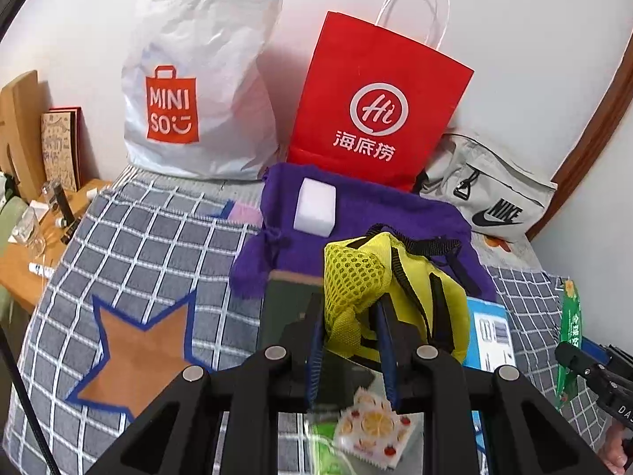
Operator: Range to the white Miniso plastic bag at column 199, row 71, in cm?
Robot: about 22.6 cm
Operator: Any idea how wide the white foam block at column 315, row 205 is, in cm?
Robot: about 5.4 cm
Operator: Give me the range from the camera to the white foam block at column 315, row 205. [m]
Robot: about 0.364 m
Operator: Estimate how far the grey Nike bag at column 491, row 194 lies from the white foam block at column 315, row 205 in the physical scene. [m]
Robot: about 0.337 m
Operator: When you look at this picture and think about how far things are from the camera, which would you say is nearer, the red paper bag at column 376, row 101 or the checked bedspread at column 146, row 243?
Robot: the checked bedspread
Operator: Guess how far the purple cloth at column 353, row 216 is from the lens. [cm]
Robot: about 42.3 cm
